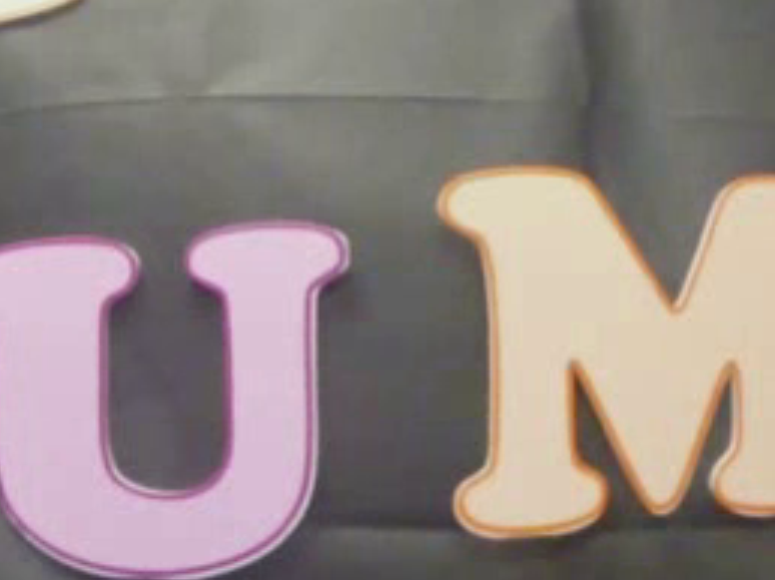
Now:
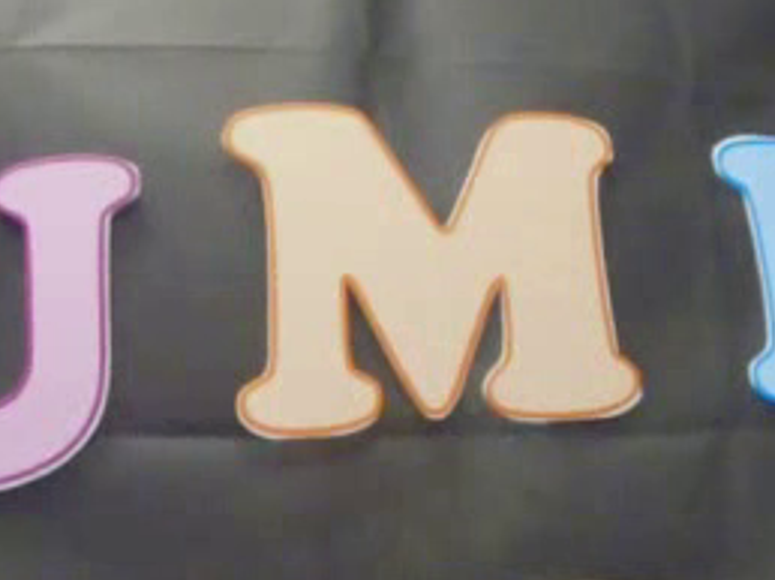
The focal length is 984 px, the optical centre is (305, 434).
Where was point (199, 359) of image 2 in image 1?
[413, 446]
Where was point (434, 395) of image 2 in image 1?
[660, 489]
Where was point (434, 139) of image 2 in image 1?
[660, 205]
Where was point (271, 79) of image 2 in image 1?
[486, 136]
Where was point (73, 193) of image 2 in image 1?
[275, 265]
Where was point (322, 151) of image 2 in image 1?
[545, 220]
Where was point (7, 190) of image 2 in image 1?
[203, 259]
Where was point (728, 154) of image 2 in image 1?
out of view
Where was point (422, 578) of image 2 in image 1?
out of view
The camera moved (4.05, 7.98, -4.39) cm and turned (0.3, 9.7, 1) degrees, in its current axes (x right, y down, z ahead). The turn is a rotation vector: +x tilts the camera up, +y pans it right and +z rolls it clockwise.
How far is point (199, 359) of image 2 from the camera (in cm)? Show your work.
Match in image 1: (413, 446)
Lens distortion: too large to triangulate
Depth: about 74.8 cm
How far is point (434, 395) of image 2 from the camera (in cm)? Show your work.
Match in image 1: (660, 489)
Lens distortion: too large to triangulate
Depth: about 75.0 cm
